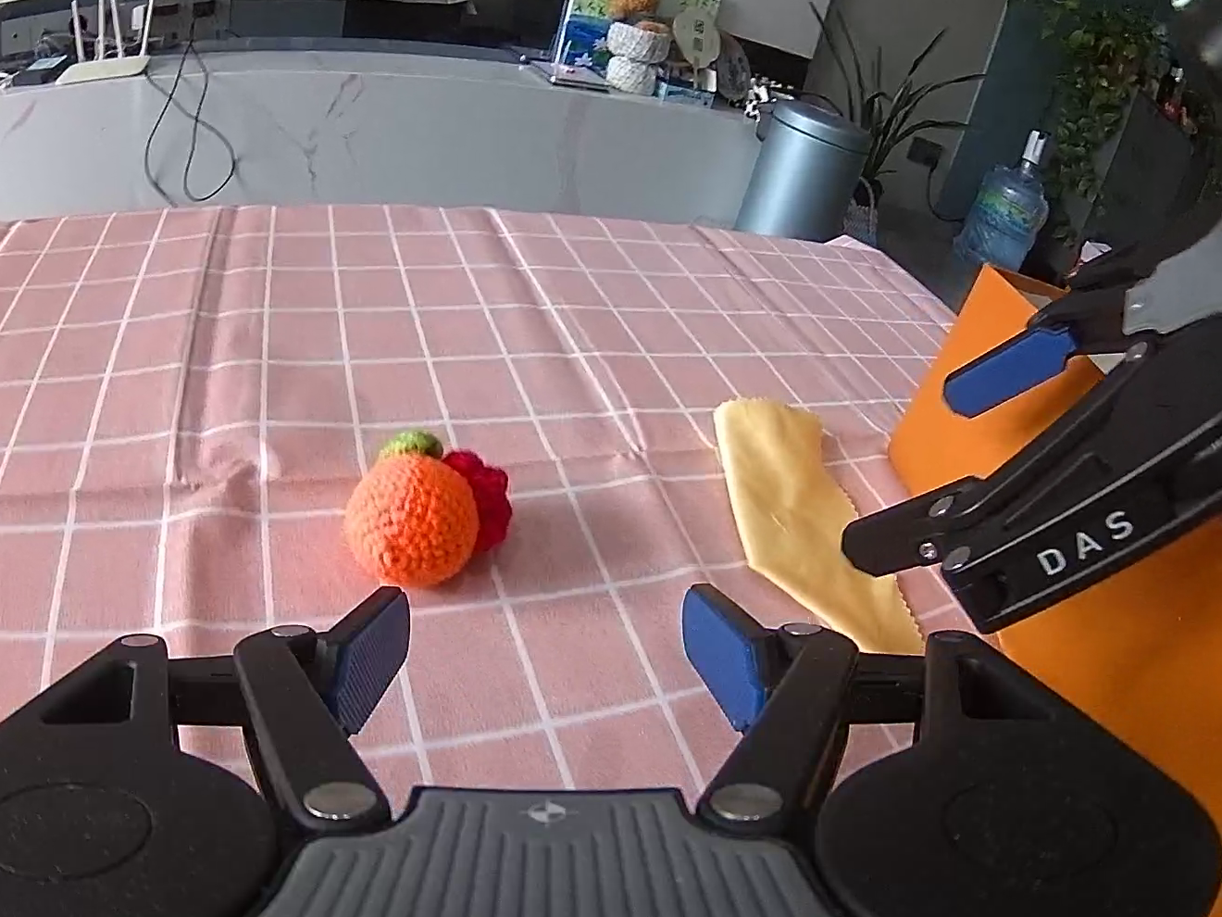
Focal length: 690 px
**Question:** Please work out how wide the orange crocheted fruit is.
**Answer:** 0.040 metres

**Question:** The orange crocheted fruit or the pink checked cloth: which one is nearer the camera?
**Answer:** the orange crocheted fruit

